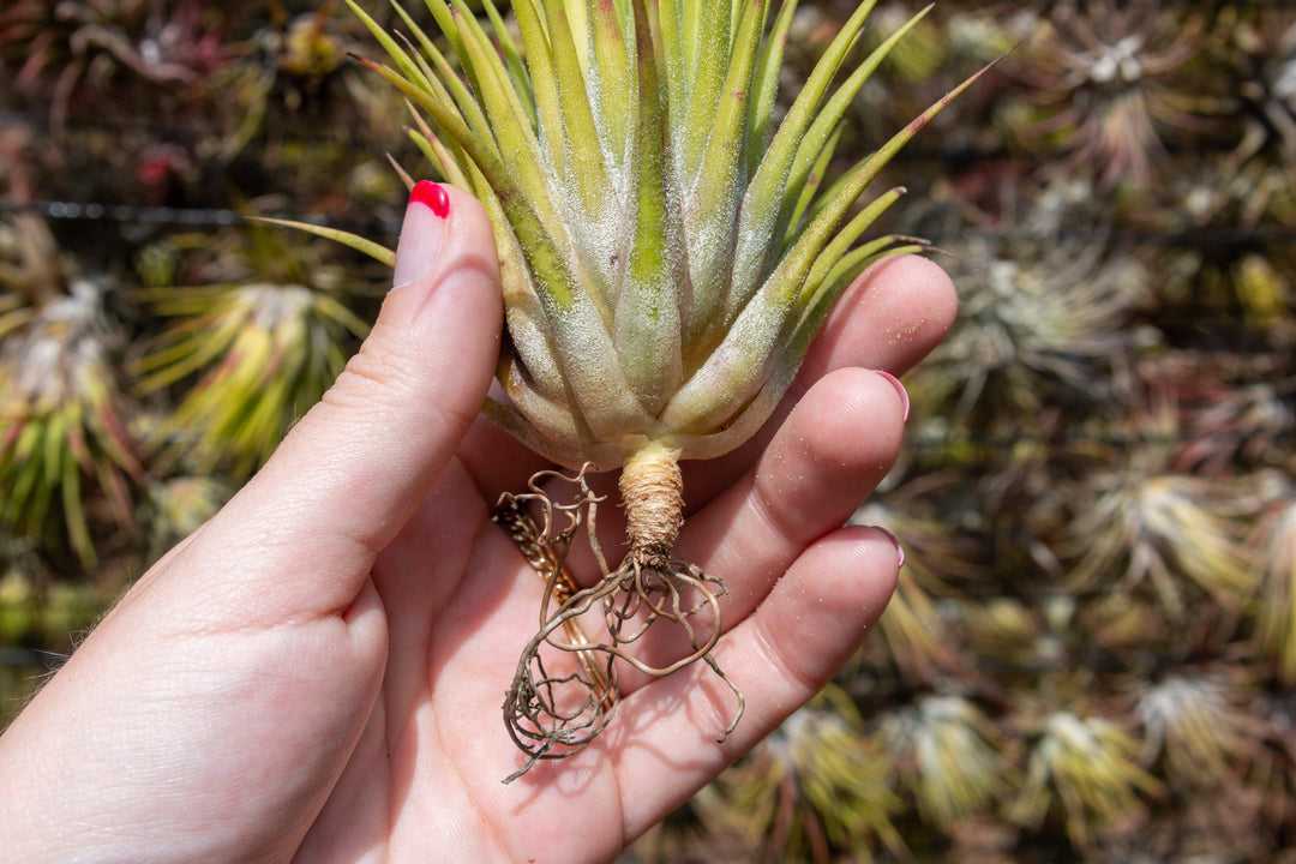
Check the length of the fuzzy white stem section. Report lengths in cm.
1.6 cm

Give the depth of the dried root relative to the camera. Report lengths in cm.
16.1 cm

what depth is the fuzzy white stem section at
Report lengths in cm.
15.2 cm

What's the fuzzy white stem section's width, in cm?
0.8 cm

